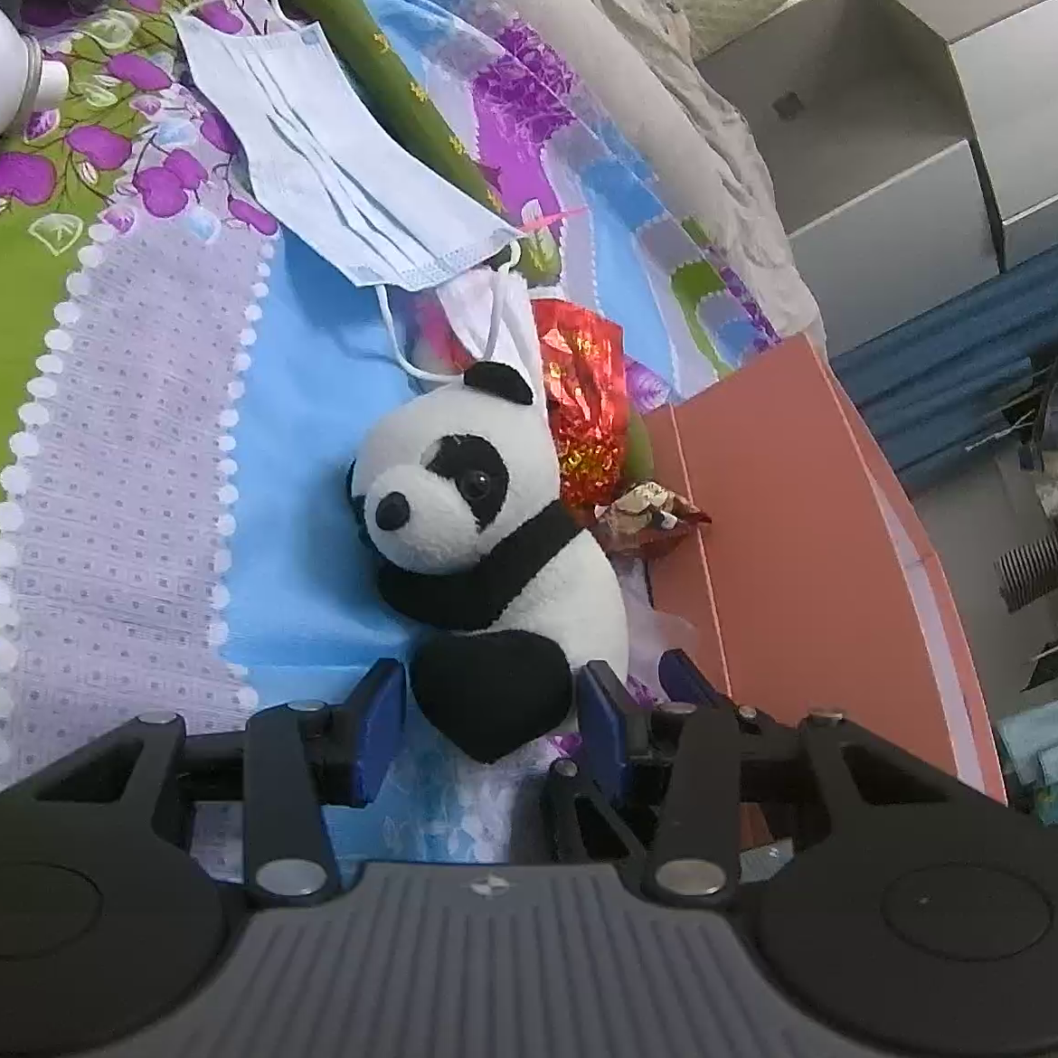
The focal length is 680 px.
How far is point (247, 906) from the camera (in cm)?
5.5
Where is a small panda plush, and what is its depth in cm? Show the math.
Location: (477, 541)
Opposite edges: (414, 400), (553, 727)
Span in pixels = √((553 - 414)² + (727 - 400)²) = 355 px
Actual span ≈ 9.2 cm
Depth = focal length · actual span / span in pixels = 680 · 9.2 / 355 = 17.6 cm
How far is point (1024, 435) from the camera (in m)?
1.483
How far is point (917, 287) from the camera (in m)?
1.955
